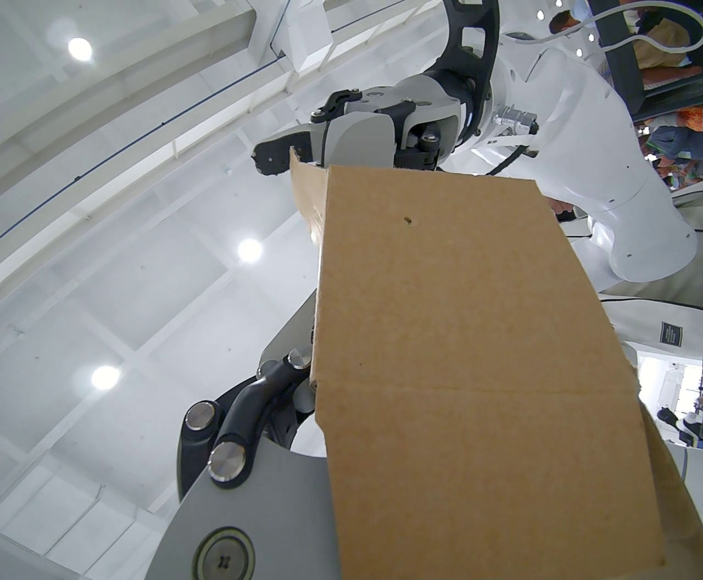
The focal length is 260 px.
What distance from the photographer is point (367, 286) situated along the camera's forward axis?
0.068m

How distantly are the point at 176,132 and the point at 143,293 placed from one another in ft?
6.345

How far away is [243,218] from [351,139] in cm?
370.4

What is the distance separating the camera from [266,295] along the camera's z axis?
3.736m

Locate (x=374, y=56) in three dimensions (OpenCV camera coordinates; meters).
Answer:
(0.512, -3.280, 3.704)

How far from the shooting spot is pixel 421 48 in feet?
12.848

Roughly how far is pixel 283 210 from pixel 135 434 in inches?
139.43

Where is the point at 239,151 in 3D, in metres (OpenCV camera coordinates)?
(-1.308, -1.684, 3.404)

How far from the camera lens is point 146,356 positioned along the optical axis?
327.9cm

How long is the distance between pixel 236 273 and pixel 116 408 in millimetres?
2254

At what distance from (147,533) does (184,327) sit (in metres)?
3.008

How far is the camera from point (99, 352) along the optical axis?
3.092 meters

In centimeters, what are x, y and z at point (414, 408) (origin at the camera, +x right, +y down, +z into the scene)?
(1.6, 2.7, 5.5)

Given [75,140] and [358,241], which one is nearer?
[358,241]

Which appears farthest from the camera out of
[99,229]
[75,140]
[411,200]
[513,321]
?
[99,229]

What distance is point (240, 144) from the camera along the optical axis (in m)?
3.398

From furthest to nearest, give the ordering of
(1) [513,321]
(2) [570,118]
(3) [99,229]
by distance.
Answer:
(3) [99,229], (2) [570,118], (1) [513,321]

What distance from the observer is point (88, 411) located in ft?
10.158

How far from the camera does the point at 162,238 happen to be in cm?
322.3

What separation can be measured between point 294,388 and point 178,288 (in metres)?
3.852

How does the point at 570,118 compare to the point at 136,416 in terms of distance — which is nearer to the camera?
the point at 570,118

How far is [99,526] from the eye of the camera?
10.328 ft
